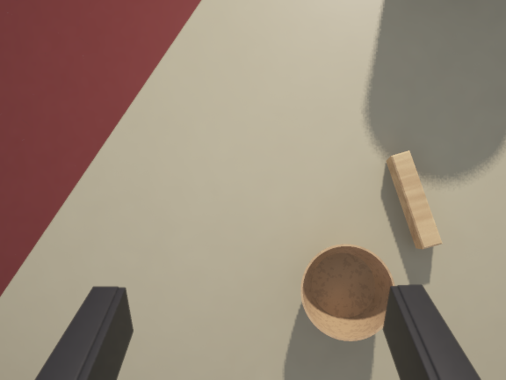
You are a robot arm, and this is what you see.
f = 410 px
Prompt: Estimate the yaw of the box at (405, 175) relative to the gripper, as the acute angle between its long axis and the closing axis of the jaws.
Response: 75 degrees

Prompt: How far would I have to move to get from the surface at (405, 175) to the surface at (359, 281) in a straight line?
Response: 64mm

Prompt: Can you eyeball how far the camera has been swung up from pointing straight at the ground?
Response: 10 degrees

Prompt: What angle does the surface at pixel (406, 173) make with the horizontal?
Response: 0 degrees

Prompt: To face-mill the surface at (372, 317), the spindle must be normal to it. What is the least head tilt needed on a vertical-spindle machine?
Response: 79 degrees

